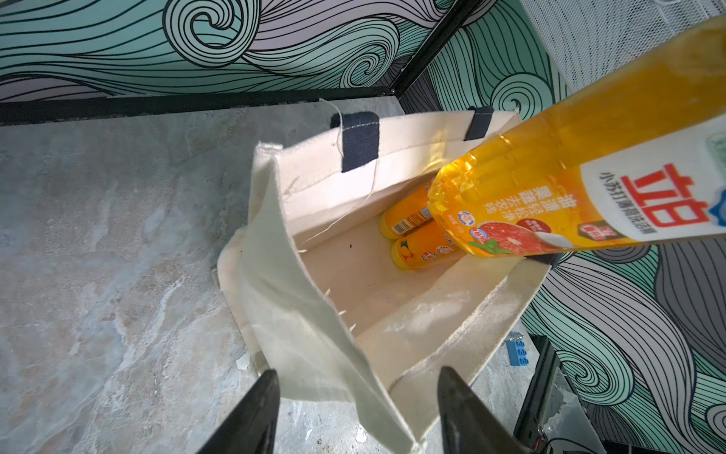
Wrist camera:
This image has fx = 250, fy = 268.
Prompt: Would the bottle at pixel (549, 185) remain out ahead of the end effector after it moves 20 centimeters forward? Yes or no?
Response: No.

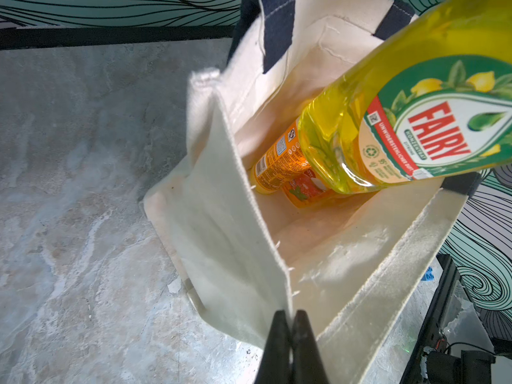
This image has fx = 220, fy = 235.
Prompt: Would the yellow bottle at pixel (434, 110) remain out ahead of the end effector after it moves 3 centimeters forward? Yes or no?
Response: Yes.

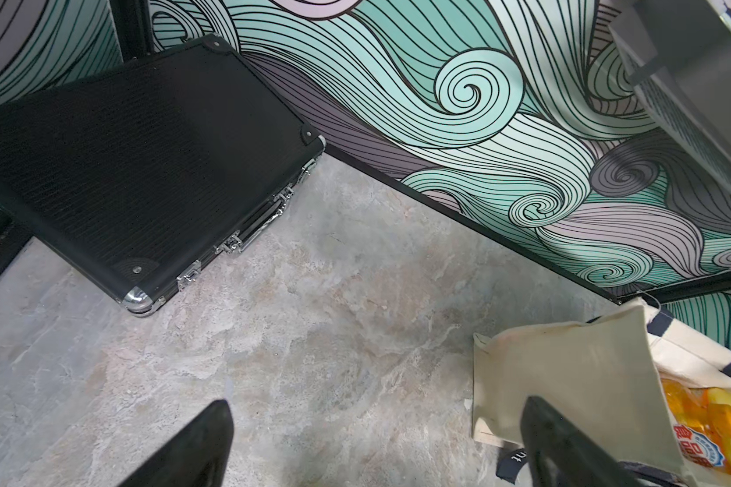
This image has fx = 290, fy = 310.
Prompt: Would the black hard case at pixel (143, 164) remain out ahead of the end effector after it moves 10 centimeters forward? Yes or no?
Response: Yes.

